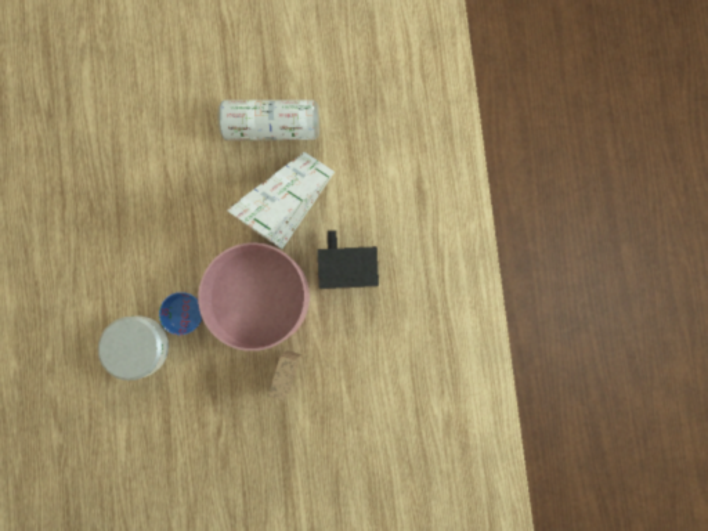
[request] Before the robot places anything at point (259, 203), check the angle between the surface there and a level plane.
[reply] 49 degrees
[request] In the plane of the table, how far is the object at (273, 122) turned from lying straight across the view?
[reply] 0 degrees
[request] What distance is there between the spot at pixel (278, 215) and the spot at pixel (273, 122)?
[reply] 6.0 inches
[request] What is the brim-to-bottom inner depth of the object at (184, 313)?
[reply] 0.8 inches
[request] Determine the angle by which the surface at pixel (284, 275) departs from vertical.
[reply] 90 degrees
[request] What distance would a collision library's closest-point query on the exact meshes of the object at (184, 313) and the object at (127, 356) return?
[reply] 0.3 inches
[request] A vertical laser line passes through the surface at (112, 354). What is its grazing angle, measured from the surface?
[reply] 90 degrees
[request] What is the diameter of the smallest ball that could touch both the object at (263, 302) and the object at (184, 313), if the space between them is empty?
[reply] 0.3 inches
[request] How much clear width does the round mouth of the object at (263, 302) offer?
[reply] 5.3 inches
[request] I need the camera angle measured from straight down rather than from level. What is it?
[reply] 4 degrees
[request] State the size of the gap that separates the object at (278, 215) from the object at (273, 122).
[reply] 0.7 inches
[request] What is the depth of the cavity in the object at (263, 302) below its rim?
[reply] 2.0 inches
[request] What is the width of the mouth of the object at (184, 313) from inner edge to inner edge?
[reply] 2.2 inches
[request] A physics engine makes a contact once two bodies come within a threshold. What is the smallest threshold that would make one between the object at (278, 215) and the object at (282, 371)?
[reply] 5.6 inches
